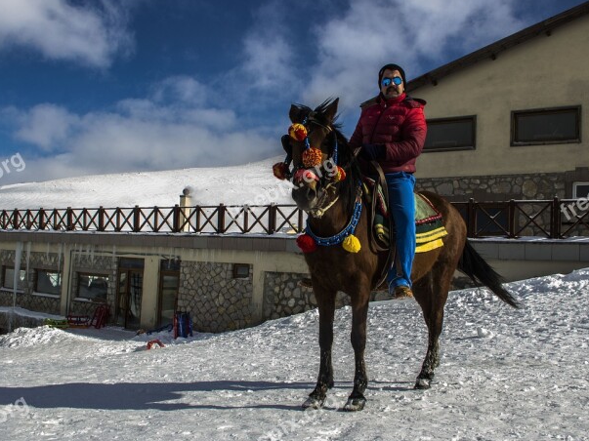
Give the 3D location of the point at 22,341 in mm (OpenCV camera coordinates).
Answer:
(-6805, 3049, 13283)

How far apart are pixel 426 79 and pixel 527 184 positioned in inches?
178

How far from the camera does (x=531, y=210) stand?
14.8 m

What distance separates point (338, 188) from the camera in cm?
394

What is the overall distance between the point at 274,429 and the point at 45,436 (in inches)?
59.4

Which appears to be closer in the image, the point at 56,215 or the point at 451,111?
the point at 451,111

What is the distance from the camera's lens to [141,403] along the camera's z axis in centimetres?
436

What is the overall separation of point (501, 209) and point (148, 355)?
9.37 meters

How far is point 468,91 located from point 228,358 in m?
12.5

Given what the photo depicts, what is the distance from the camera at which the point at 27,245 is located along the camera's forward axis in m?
21.4

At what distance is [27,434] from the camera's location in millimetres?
3528

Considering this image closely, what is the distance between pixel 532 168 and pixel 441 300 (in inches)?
460

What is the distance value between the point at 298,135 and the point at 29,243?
68.1 ft

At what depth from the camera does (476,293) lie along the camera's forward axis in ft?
33.5

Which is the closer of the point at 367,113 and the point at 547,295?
the point at 367,113

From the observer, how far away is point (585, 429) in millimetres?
3200

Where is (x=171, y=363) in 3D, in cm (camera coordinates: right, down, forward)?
(-157, 183, 673)

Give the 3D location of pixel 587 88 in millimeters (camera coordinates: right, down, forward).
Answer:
(8189, -3698, 14401)

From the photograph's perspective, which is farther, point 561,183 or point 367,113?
point 561,183

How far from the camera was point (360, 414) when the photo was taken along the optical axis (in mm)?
3777

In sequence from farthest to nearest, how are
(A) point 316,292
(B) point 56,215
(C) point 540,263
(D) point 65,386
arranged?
(B) point 56,215 > (C) point 540,263 > (D) point 65,386 > (A) point 316,292

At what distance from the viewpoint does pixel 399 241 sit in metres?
4.15

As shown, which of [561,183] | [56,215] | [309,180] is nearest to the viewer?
[309,180]
